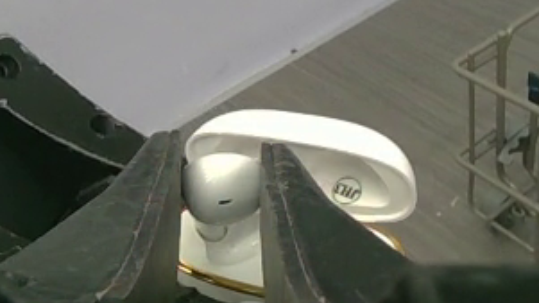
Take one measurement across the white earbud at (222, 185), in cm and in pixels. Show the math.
Actual size: about 1.5 cm
Opposite edges: (222, 153), (222, 226)
Size in the image = 226 - 153 = 73 px
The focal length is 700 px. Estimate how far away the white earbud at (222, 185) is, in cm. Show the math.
Distance from the camera = focal length * actual size / size in the image = 700 * 1.5 / 73 = 14.4 cm
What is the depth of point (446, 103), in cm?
60.9
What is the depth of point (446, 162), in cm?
55.4
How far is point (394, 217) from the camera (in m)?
0.155
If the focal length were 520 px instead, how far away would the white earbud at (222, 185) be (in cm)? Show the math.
Distance from the camera = focal length * actual size / size in the image = 520 * 1.5 / 73 = 10.7 cm
